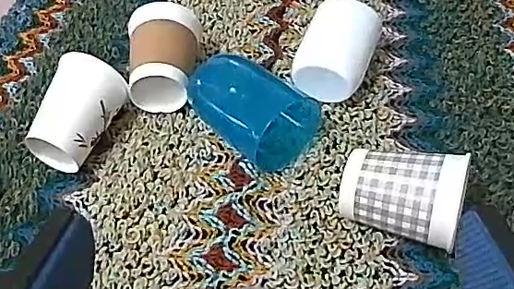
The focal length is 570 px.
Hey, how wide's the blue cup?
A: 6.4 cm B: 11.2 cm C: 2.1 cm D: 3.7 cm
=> A
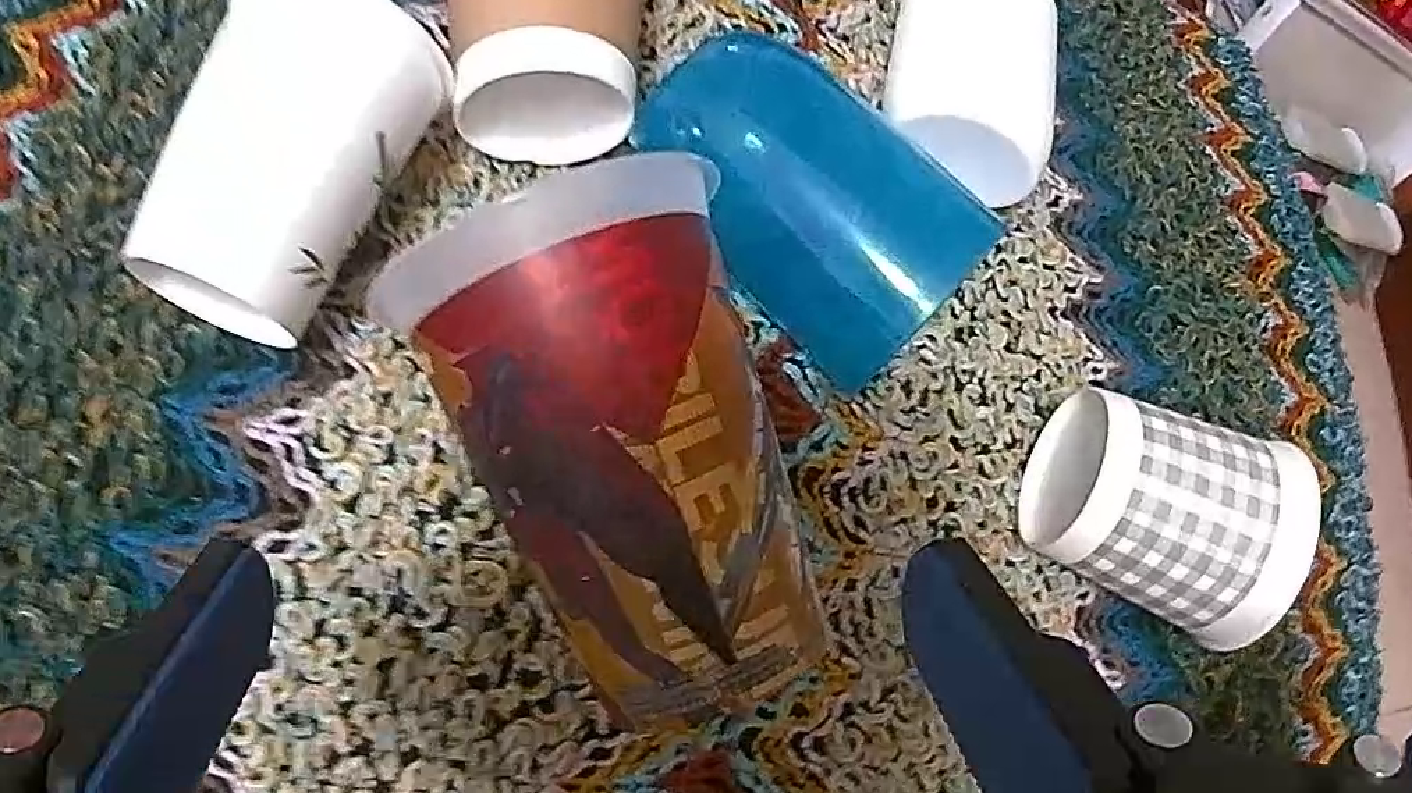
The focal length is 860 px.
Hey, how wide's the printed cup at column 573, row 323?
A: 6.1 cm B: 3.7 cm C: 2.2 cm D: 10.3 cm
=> A
